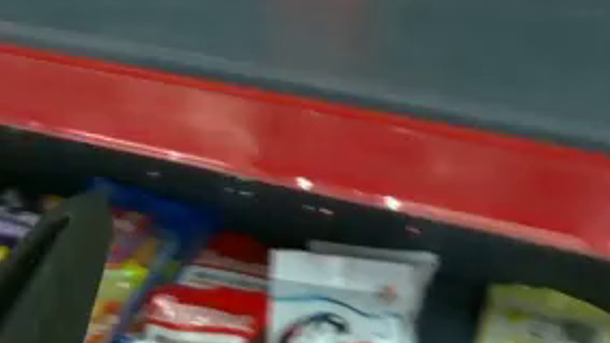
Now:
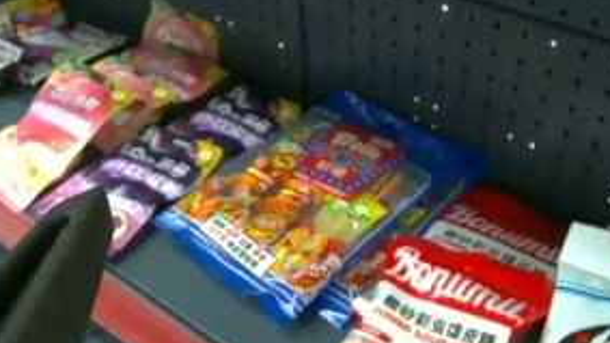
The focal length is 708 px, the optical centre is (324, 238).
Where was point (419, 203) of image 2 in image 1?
[173, 257]
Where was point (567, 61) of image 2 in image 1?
hidden
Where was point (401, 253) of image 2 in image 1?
[157, 300]
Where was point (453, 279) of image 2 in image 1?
[200, 310]
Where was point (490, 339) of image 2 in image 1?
out of view
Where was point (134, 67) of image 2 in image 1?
out of view
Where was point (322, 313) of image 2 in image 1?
out of view
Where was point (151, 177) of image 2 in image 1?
out of view
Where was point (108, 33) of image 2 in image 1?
out of view
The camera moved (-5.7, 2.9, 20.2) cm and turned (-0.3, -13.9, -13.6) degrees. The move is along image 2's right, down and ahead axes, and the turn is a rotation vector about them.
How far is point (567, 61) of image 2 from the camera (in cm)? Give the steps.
Same point in image 1: hidden, so can't triangulate
Estimated depth ≈ 53.8 cm
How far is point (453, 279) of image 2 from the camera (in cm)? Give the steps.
Same point in image 1: (200, 310)
Lens distortion: small
With the camera's turn undone = (200, 310) rotated by (0.3, 13.9, 13.6) degrees = (359, 295)
Shift in x = 359 - 453 = -94 px
Pixels from centre = 359 - 324 = 35 px
Depth = (focal length · move right - pixels from centre · move ahead) / shift = (708 · (-5.7) - 35 · 20.2) / (-94) = (-4035.6 - 707) / (-94) = -4742.6 / (-94) = 50.5 cm
